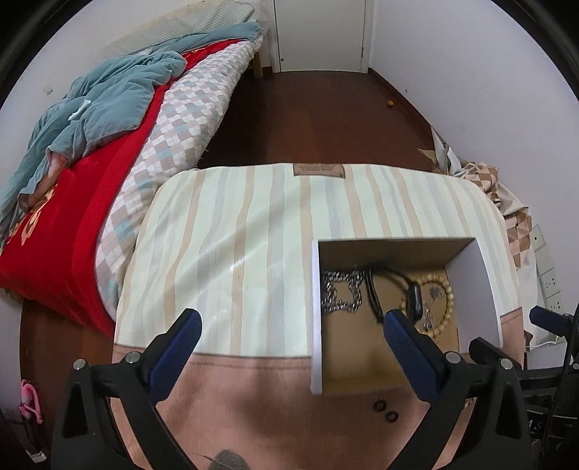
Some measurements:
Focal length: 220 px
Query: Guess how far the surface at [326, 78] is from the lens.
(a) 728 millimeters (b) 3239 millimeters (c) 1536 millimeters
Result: (c)
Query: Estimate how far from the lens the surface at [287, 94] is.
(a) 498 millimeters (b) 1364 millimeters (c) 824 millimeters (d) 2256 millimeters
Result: (b)
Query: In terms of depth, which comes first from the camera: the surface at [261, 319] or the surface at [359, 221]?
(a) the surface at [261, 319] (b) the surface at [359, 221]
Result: (a)
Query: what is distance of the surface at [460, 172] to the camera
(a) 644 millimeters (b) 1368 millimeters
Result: (a)
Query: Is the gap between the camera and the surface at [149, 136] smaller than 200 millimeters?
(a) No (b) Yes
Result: (a)
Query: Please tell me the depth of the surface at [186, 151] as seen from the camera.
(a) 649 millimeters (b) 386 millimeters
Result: (b)
